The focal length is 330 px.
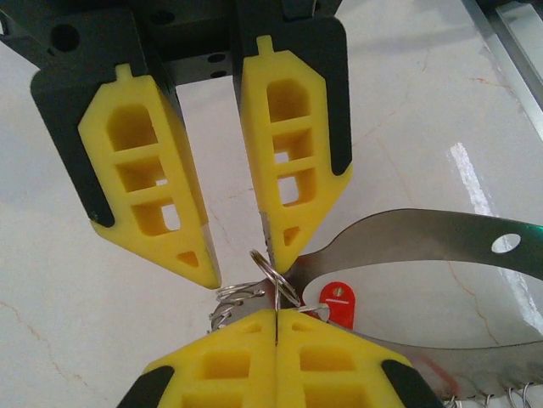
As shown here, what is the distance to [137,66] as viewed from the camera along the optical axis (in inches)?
3.03

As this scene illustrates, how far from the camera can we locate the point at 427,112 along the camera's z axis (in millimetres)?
237

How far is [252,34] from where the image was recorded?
7.8 cm

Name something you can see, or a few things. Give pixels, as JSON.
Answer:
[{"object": "small wire ring", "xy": [267, 263]}, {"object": "keyring", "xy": [283, 286]}]

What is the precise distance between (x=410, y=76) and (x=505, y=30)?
0.242ft

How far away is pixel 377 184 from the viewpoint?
23.0 cm

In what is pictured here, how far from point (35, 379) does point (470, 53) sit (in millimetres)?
408

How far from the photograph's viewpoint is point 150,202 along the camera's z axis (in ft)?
0.288

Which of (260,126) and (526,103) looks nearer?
(260,126)

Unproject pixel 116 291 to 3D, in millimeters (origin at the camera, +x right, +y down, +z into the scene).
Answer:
(-121, 69, 258)

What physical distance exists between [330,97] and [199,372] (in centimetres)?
7.0

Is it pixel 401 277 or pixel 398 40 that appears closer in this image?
pixel 401 277

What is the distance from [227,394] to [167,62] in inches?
3.73

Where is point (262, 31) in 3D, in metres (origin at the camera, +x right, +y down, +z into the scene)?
(-0.002, -0.040, 0.078)

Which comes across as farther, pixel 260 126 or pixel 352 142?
pixel 352 142

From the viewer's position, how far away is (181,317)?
0.236 metres

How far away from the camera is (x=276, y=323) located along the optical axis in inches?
3.21

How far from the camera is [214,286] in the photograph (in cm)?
9.8
